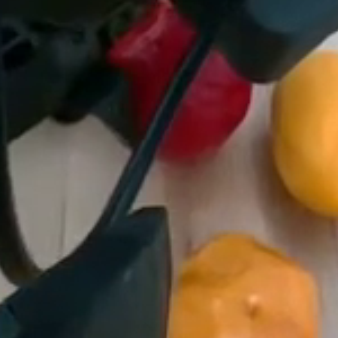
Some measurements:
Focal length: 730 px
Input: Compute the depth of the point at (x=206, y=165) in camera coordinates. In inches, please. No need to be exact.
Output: 14 inches
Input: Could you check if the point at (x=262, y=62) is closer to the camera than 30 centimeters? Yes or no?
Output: Yes
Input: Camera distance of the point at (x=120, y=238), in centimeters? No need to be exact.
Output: 9 centimeters
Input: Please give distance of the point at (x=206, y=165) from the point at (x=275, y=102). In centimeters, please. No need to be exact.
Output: 5 centimeters
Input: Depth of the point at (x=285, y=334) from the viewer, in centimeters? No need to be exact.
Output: 25 centimeters
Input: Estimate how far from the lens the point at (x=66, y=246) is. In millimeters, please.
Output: 324 millimeters
